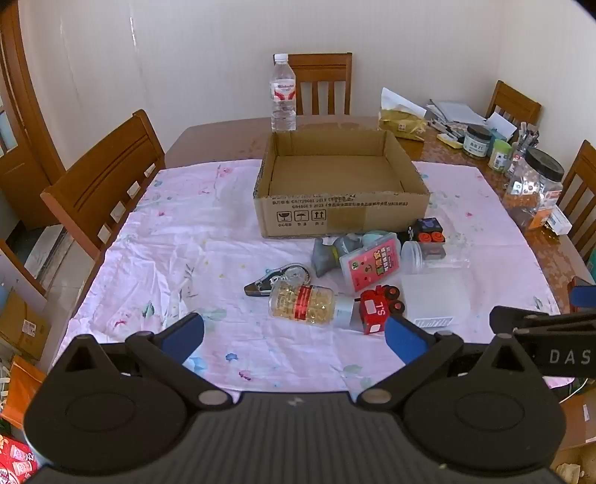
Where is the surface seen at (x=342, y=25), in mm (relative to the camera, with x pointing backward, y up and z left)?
(-1026, 1110, -233)

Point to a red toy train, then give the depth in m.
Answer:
(376, 306), 0.304 m

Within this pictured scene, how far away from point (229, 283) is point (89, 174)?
1.441 feet

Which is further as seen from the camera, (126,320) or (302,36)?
(302,36)

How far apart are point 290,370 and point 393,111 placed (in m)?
0.681

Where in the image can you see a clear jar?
(428,253)

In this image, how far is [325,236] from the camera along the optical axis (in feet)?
1.375

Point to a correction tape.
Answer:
(276, 276)

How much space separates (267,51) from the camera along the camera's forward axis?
1.132 m

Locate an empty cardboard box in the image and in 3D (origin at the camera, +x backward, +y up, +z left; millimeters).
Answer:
[337, 174], at (-520, 146, -82)

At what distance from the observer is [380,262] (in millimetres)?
349

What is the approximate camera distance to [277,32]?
106.3 centimetres

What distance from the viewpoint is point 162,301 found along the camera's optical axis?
349 millimetres

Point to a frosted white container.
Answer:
[436,295]

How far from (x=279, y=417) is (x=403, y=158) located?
494mm

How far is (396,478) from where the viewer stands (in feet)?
0.112

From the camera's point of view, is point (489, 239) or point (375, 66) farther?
point (375, 66)

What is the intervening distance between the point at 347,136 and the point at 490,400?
22.58 inches

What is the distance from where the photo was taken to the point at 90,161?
482 mm

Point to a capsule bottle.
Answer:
(311,305)

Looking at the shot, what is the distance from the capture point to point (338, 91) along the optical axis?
1.246 m

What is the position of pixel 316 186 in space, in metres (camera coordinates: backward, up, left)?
(-0.493, 0.115, -0.039)

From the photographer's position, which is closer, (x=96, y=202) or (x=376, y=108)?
(x=96, y=202)
